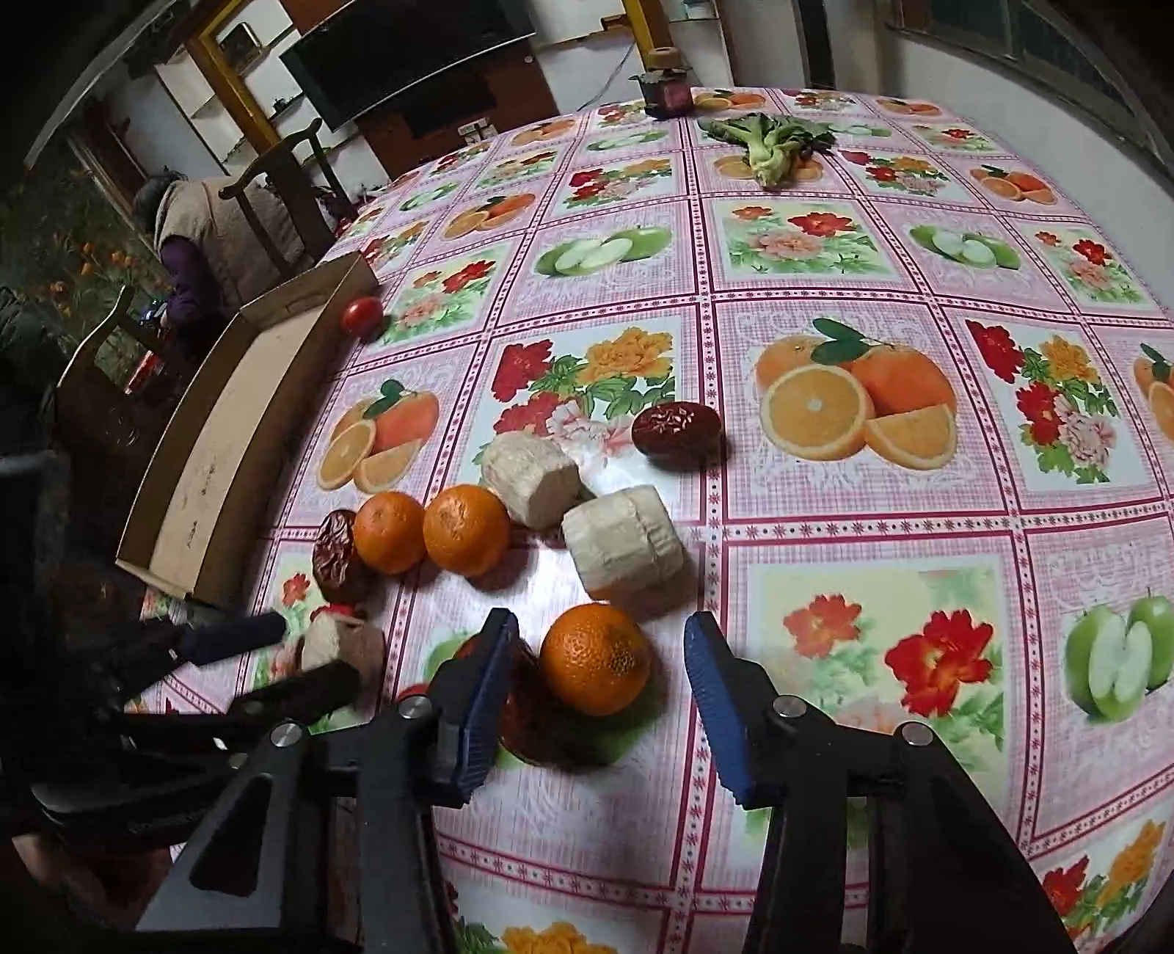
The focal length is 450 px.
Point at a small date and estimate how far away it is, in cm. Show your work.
Position in the image: (677, 431)
Endpoints: (631, 430), (721, 430)
Size in the image = 721 − 631 = 90 px
Physical size ≈ 3.3 cm
Depth = focal length × physical size ÷ size in the image = 450 × 3.3 ÷ 90 = 16.5 cm
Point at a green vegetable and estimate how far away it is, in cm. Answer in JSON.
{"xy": [767, 144], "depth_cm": 23.7}
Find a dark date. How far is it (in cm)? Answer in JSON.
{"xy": [525, 705], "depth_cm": 12.3}
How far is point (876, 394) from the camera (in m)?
0.156
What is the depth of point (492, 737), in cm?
8.3
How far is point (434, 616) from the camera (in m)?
0.169
